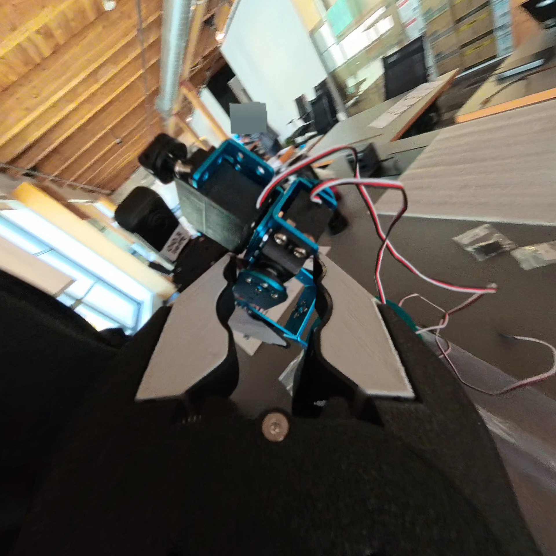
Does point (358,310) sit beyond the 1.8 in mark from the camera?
yes

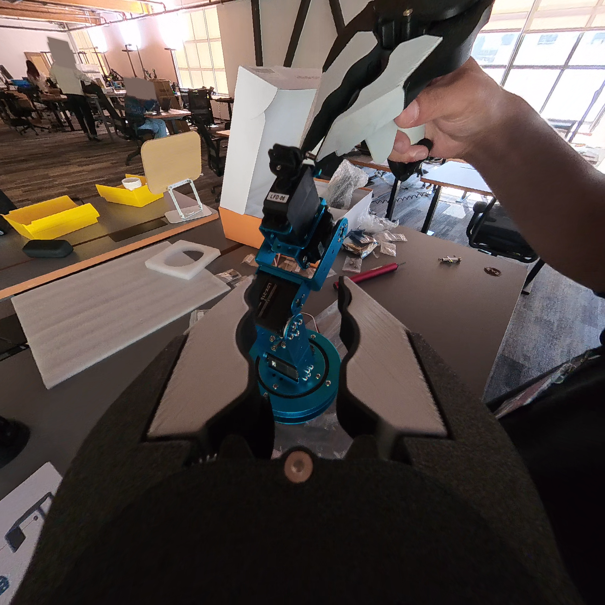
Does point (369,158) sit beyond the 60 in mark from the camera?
yes

